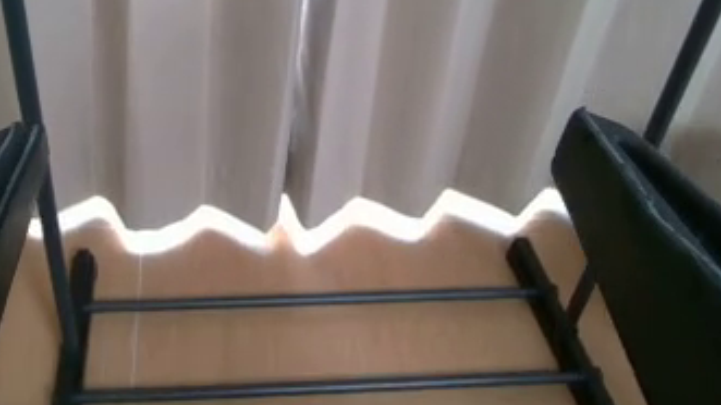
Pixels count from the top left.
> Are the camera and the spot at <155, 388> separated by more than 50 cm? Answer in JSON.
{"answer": true}
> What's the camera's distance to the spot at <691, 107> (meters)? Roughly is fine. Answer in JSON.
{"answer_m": 1.30}
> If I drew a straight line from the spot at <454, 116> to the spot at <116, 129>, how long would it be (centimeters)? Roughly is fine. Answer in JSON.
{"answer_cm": 55}
